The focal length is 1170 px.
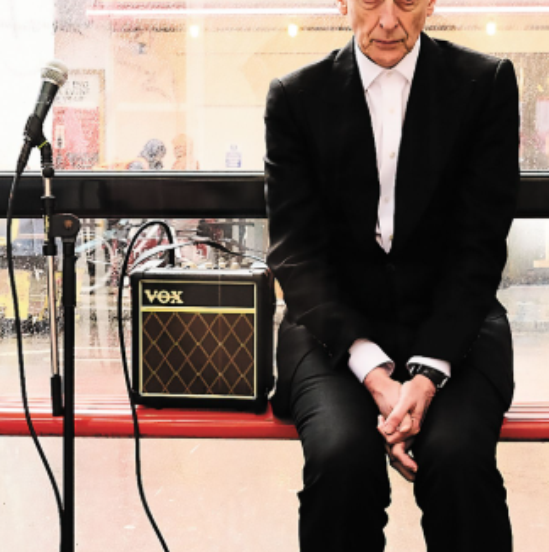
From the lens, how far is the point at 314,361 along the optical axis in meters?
2.53

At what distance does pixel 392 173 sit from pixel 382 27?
0.32 meters

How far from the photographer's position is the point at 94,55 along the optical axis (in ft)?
10.2

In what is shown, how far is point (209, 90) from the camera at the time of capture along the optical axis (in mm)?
3073

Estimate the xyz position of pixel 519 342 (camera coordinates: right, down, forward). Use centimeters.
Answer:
(63, 17, 298)

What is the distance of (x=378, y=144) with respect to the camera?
260 centimetres

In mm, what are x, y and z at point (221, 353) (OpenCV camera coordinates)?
(-122, 179, 2739)

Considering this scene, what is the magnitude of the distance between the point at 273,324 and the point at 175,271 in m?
0.26

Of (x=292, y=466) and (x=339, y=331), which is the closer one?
(x=339, y=331)

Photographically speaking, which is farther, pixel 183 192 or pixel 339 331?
pixel 183 192

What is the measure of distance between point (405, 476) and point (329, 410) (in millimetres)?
203

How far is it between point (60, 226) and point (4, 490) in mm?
880

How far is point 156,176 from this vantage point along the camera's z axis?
3.01m

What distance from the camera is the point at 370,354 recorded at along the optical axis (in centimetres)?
245

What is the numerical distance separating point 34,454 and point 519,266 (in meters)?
1.37

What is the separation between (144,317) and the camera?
279cm

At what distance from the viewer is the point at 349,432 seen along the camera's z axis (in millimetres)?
2306

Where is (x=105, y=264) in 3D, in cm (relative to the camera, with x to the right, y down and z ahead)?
(-43, -3, 306)

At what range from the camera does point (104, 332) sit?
3.08 m

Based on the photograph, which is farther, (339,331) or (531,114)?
(531,114)

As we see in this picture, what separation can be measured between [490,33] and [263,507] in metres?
1.37
